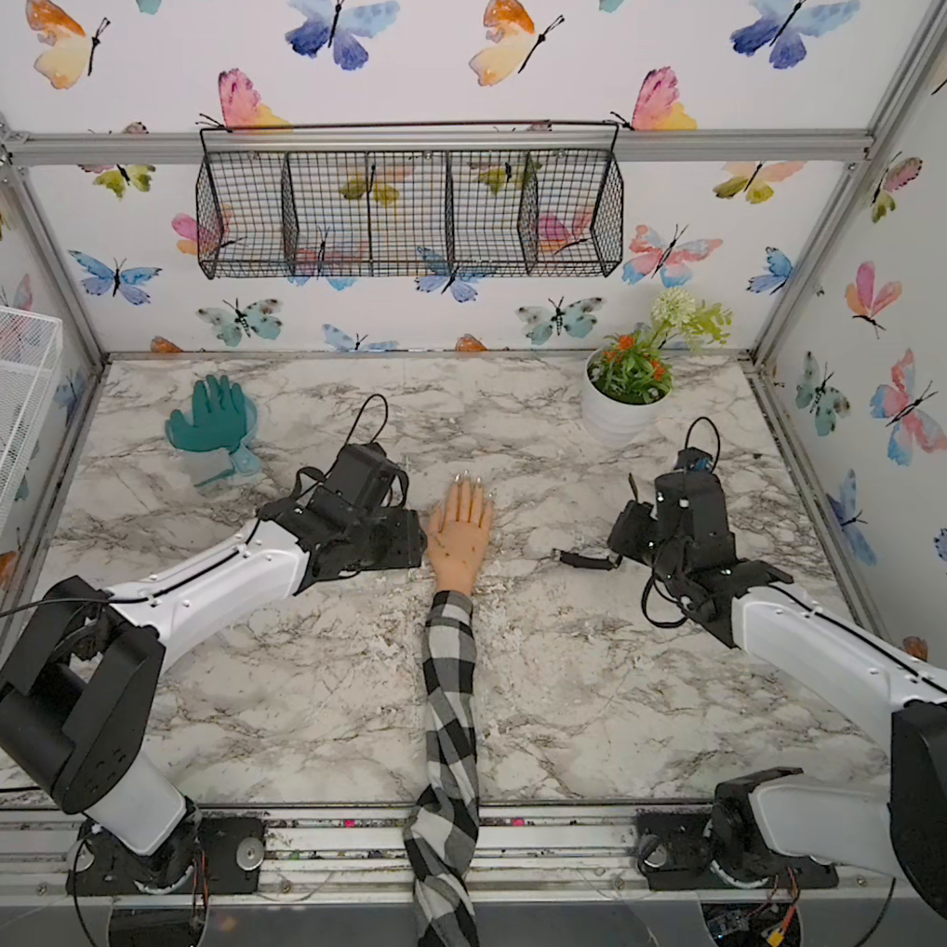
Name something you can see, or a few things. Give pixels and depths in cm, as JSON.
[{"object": "black white plaid sleeve", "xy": [450, 800], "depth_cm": 74.5}, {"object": "potted plant white pot", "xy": [629, 376], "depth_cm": 99.8}, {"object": "green rubber glove", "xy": [225, 416], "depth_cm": 114.1}]
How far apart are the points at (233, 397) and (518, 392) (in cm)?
47.4
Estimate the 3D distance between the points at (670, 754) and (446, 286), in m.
0.75
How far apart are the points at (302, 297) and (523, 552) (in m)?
0.56
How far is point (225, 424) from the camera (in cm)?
113.1
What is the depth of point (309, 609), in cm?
93.5
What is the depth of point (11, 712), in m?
0.46
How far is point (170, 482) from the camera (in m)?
1.07
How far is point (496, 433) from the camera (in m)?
1.13
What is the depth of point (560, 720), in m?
0.85
